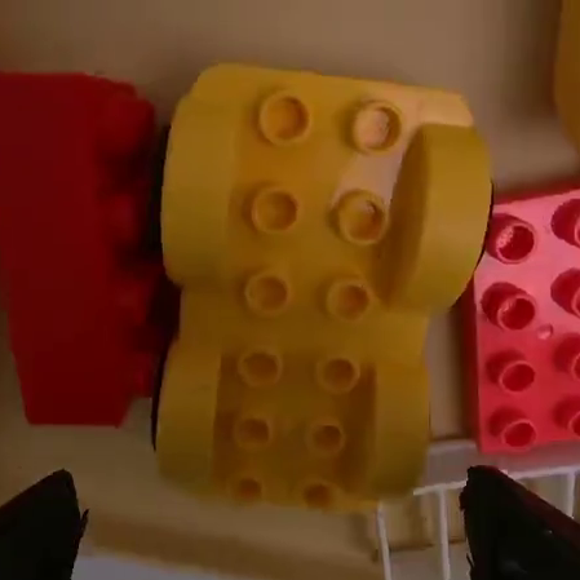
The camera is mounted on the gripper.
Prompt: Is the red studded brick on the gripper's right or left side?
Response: Right

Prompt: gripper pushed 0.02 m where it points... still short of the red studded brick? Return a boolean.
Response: True

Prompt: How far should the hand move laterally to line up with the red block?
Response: Left: 0.038 m

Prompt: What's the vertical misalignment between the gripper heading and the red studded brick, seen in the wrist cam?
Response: Up: 0.022 m

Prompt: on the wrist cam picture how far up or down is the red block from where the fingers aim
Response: Up: 0.045 m

